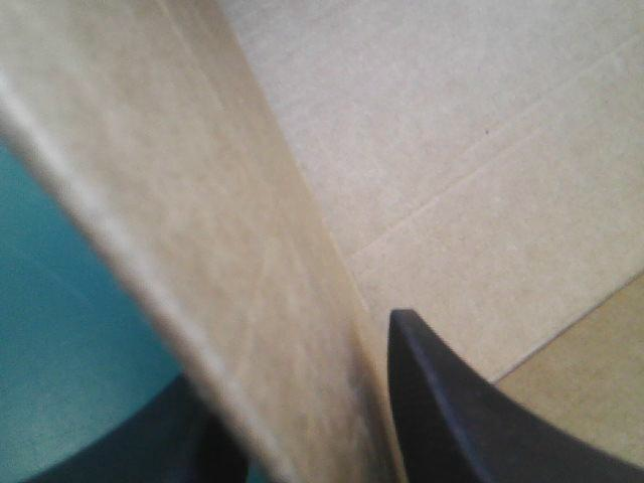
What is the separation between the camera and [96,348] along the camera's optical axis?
10.15 inches

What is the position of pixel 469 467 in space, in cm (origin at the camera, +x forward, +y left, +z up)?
(6.1, -1.8, -3.0)

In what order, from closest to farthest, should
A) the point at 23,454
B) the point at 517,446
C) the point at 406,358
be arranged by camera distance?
the point at 517,446
the point at 406,358
the point at 23,454

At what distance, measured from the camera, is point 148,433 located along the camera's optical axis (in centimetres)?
7.2

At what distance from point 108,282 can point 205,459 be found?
210mm

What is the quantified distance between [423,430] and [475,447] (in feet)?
0.08

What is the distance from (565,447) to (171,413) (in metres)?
0.06

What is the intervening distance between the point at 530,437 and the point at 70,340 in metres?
0.25

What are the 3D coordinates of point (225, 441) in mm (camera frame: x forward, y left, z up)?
(84, 15, -38)

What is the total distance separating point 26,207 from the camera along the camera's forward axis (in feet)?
0.85

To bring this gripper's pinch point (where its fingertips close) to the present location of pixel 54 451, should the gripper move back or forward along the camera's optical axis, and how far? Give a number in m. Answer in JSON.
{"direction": "forward", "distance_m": 0.133}

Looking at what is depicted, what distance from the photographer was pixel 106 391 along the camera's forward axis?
0.843ft

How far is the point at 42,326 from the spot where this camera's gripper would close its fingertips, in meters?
0.20

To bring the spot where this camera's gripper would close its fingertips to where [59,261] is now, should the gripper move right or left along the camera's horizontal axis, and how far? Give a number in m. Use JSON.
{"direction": "left", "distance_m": 0.134}

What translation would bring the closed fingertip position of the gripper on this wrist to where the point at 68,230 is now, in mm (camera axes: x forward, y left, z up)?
(139, 130, 24)

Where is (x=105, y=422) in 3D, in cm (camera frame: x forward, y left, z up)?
(25.6, 10.8, -10.5)

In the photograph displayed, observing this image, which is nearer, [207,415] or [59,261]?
[207,415]

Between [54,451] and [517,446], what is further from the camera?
[54,451]

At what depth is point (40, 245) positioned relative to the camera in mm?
258

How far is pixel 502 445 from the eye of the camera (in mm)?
65

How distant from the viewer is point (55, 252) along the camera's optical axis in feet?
0.85

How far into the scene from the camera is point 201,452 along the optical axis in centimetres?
6.9

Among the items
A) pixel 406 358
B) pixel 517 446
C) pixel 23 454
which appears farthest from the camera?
pixel 23 454

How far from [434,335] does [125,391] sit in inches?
8.24

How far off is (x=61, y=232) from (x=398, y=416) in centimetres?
21.5

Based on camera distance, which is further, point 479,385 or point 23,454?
point 23,454

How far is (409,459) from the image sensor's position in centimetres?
10.0
